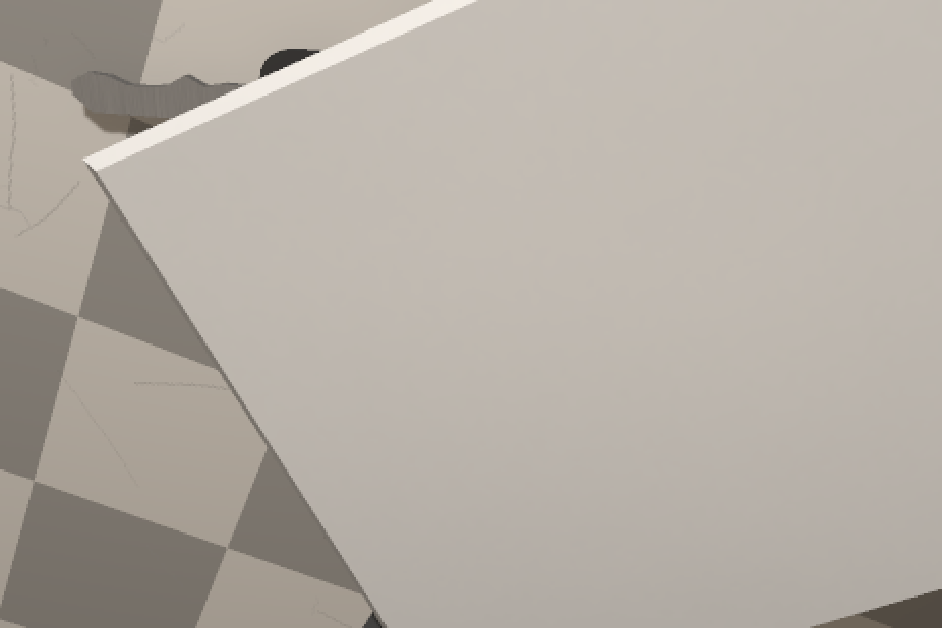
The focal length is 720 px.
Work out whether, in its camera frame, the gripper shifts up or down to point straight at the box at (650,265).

Up.

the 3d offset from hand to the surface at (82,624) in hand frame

Left 10.7 cm; down 6.2 cm; forward 0.5 cm.

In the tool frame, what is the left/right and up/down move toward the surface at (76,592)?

Left 10.7 cm; down 5.2 cm.

